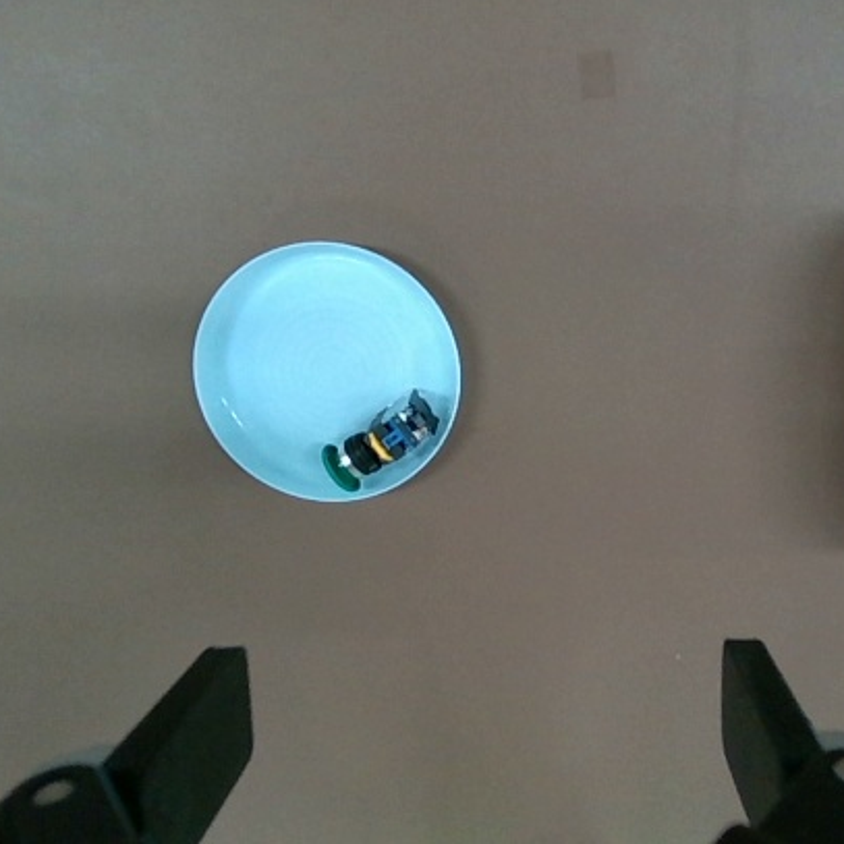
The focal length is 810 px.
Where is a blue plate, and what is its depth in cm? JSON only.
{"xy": [320, 330], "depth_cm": 55.9}
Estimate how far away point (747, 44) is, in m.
0.520
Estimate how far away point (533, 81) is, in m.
0.525
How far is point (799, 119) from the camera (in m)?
0.530
